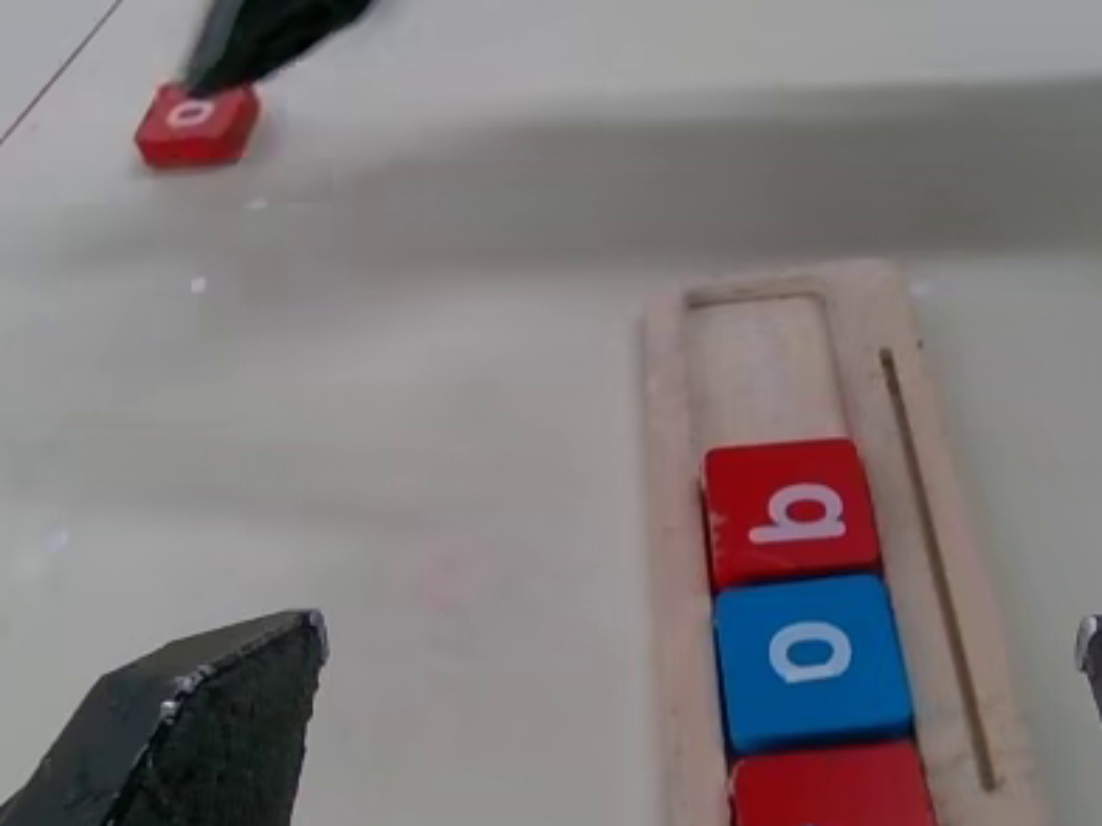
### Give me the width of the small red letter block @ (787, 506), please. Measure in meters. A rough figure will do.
0.03 meters

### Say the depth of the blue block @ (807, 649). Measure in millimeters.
190 millimeters

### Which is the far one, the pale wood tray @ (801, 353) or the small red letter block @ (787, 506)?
the pale wood tray

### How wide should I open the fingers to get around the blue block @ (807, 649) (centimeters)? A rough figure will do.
3 centimeters

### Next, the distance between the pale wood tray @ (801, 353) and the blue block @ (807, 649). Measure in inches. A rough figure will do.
3 inches

